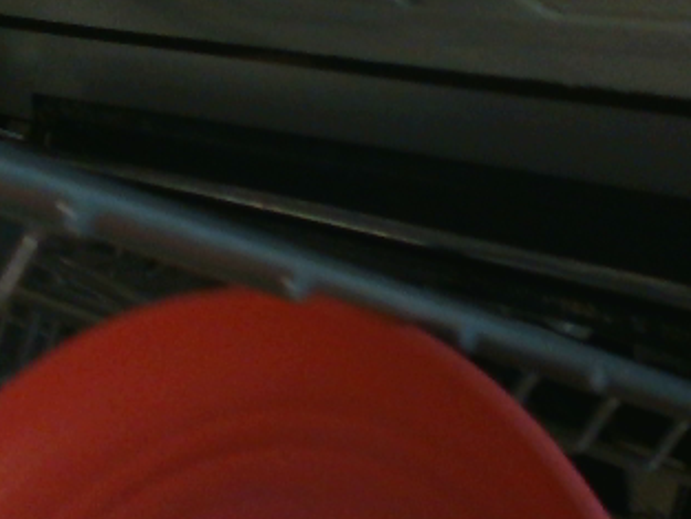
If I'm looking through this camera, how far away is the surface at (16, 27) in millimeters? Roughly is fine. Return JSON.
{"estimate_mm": 599}
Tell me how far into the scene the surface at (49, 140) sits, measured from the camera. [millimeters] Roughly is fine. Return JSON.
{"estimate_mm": 617}
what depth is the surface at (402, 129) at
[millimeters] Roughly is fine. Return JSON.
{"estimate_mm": 461}
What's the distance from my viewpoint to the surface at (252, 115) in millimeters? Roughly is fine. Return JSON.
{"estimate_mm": 518}
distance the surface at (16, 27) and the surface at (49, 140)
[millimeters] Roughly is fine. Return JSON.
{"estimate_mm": 53}
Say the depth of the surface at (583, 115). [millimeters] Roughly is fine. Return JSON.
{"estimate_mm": 398}
